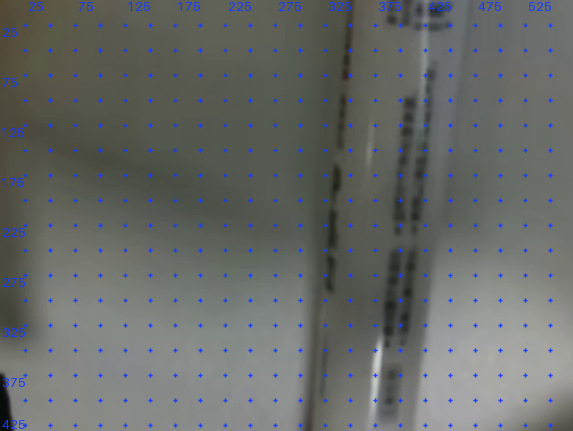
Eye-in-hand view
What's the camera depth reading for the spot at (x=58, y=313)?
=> 14.1 cm
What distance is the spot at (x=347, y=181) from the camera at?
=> 12.1 cm
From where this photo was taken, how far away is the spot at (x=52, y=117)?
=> 13.1 cm
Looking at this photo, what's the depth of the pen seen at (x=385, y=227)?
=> 12.2 cm
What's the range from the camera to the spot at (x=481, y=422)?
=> 14.3 cm
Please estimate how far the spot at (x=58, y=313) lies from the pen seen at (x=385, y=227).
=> 5.4 cm
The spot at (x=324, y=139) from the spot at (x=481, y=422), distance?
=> 5.3 cm
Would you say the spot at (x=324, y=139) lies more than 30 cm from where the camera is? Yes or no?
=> no
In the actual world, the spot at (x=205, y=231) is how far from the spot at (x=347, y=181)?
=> 2.6 cm
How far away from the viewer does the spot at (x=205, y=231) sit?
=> 13.6 cm
